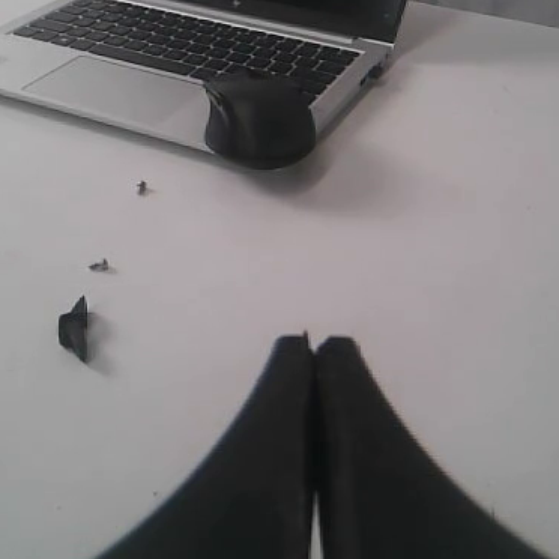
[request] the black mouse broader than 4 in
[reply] no
